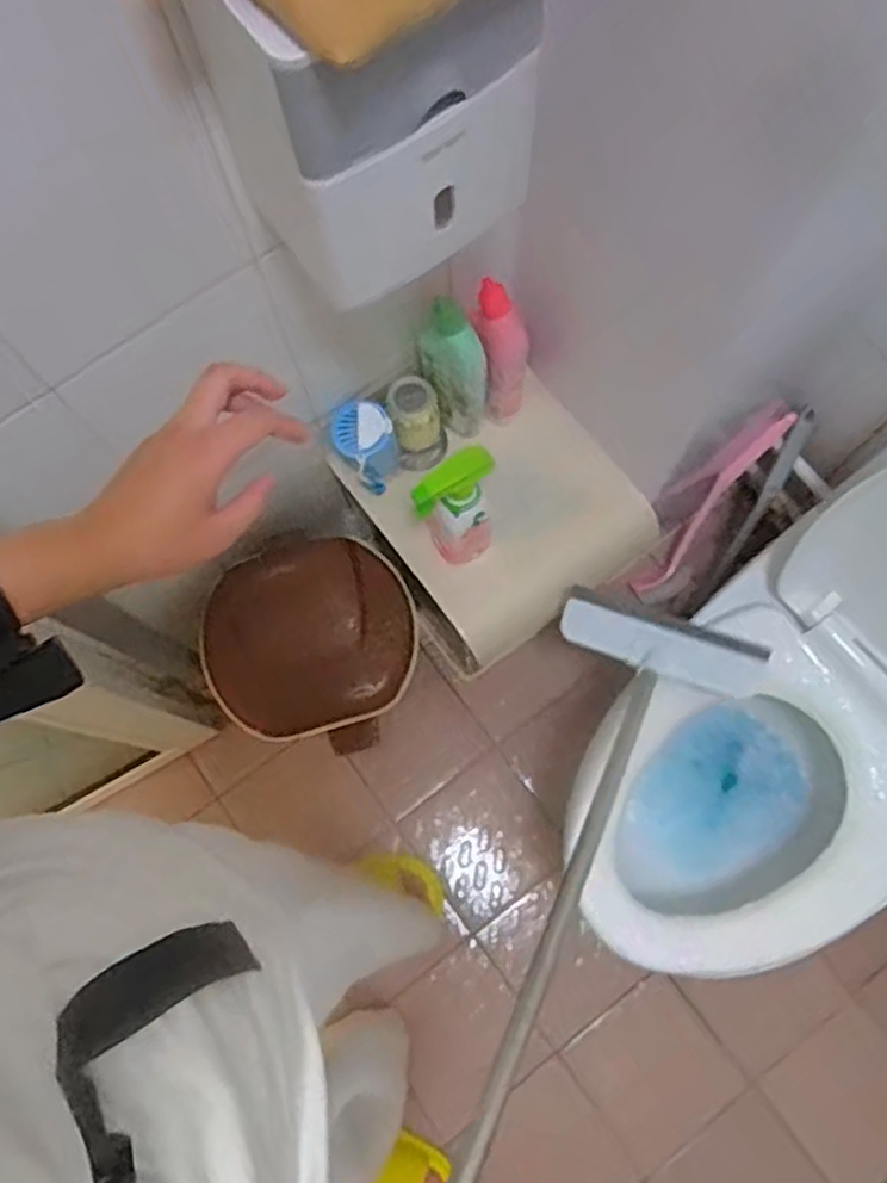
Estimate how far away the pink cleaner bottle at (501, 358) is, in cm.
98.9
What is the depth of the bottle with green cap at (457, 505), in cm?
95.9
